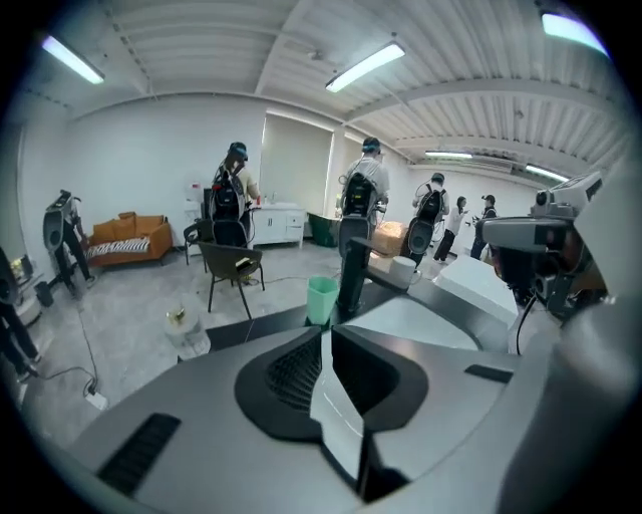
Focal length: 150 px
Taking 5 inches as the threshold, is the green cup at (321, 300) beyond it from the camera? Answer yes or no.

yes

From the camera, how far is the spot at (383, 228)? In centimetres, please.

321.6

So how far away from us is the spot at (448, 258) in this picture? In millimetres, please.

3528

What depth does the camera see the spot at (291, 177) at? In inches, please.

111.9

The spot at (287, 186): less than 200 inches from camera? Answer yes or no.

yes

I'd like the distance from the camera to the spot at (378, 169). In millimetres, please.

1316

